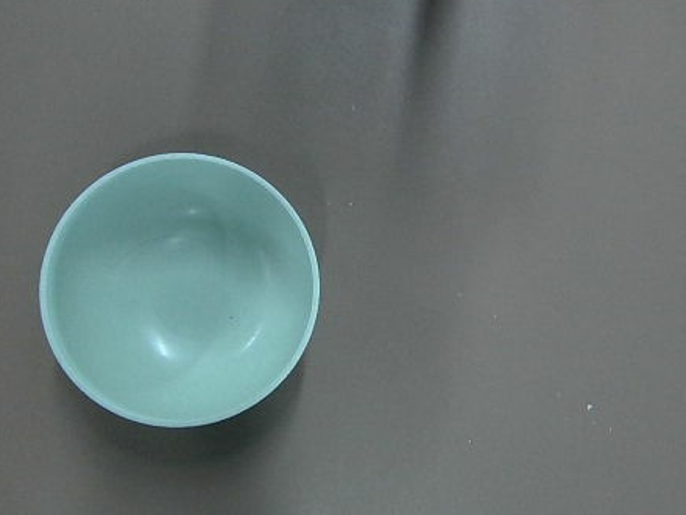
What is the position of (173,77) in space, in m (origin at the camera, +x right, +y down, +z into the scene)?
(-0.098, -0.105, 0.429)

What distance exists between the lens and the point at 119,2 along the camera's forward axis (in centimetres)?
43.3

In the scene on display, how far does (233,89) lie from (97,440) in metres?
0.213

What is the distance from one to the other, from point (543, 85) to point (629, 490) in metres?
0.247

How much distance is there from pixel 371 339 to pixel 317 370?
0.118 feet

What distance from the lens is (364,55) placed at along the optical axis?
17.05 inches

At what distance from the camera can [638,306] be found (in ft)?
1.381

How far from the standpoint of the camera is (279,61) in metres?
0.432

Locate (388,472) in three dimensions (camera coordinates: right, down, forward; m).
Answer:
(0.026, 0.122, 0.409)

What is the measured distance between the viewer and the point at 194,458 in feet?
1.338

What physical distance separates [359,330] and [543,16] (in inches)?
8.77

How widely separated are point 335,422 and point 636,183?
230mm

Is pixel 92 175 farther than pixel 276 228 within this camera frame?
Yes

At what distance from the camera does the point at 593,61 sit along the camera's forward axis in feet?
1.429

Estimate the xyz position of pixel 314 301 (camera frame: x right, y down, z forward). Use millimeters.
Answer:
(-14, 22, 362)

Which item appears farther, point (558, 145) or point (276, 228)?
point (558, 145)

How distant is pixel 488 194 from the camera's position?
42.6cm

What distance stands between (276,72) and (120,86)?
0.090m

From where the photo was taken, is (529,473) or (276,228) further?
(529,473)

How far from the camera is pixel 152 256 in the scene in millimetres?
410

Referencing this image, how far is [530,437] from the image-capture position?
41.2 centimetres
